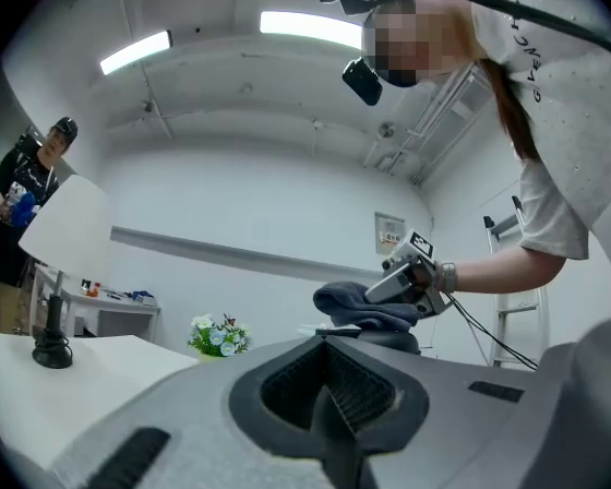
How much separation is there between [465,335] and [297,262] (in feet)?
6.713

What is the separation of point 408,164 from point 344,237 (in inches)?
68.87

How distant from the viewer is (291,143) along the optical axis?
229.7cm

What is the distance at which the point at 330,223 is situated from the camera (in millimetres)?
1871

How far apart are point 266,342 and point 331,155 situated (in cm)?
257.6

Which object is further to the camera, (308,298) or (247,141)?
(247,141)

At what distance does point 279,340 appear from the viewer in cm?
147.9

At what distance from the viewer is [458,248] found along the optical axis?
152.6cm

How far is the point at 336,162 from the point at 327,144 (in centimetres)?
29.4

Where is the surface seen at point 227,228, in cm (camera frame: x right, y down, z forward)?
(-83.3, -17.4, 170.1)

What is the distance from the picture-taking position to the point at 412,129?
1791 mm

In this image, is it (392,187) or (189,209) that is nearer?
(189,209)

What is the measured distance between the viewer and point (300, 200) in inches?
76.26

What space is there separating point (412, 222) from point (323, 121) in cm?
182.1

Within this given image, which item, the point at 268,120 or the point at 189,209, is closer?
the point at 189,209

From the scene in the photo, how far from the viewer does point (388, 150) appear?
7.011ft

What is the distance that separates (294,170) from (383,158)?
4.639ft

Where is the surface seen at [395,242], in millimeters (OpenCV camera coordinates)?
(1139, -32, 1913)

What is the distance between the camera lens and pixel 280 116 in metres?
1.898

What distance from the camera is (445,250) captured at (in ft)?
5.656

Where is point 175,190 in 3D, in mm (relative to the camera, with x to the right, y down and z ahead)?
(-1663, -702, 1805)
